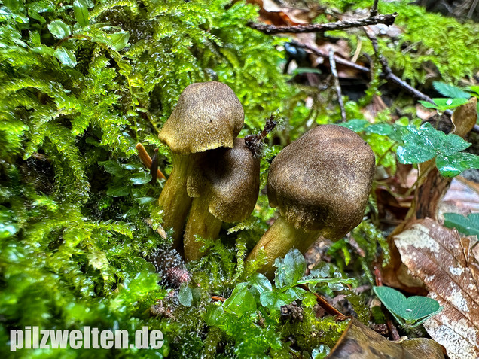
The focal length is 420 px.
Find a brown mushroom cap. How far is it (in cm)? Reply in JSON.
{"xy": [323, 181], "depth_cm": 12.6}
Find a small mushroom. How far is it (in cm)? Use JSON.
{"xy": [194, 138], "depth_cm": 12.9}
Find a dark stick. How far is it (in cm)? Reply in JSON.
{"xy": [324, 26], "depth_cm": 21.1}
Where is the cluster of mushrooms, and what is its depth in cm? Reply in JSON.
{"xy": [233, 177], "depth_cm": 14.1}
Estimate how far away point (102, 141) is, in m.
0.149
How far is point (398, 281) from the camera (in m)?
0.185
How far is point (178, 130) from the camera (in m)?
0.132
